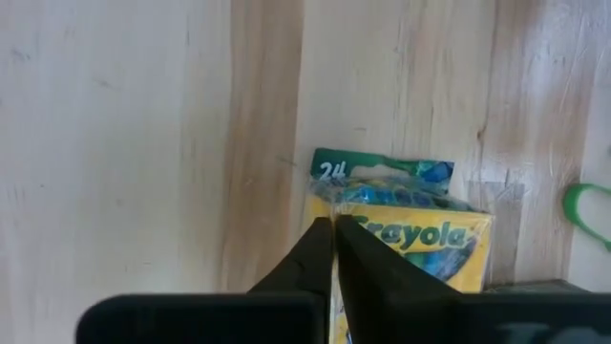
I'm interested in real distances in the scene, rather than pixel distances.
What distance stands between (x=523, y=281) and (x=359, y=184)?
0.12 metres

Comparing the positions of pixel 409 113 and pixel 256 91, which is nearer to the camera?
pixel 256 91

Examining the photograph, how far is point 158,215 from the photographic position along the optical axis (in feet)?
0.36

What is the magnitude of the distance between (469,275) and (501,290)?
1.91 inches

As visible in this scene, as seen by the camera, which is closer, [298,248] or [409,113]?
[298,248]

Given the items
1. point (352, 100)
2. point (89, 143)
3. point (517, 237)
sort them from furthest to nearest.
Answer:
point (517, 237)
point (352, 100)
point (89, 143)

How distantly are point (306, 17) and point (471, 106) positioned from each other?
0.291 feet

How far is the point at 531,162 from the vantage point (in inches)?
6.48

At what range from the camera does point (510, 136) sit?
0.16 m

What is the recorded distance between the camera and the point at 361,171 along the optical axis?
0.13 meters

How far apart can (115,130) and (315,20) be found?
0.08m

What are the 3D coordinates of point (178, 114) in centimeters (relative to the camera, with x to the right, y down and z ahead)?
(-4.6, -2.1, 10.9)

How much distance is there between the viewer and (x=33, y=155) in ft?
0.32

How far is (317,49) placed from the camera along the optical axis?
0.12m

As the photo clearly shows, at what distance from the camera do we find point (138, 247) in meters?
0.11

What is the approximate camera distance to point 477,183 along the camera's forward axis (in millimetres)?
154

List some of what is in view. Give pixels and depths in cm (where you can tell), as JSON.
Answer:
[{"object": "smooth pale wood table", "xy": [115, 143], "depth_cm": 10.4}, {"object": "crayon box", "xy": [406, 253]}]

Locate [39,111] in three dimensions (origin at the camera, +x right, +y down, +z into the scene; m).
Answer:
(-0.085, -0.020, 0.097)
